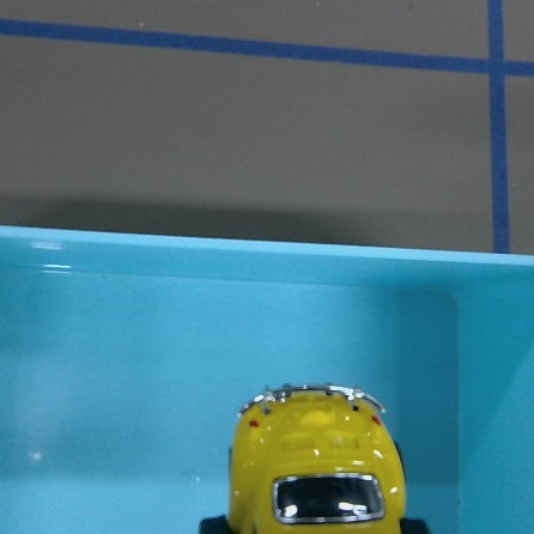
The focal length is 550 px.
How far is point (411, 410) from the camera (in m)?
0.301
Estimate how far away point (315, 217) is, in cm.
30.9
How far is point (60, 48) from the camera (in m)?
0.314
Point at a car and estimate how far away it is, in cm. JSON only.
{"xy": [316, 462], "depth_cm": 13.1}
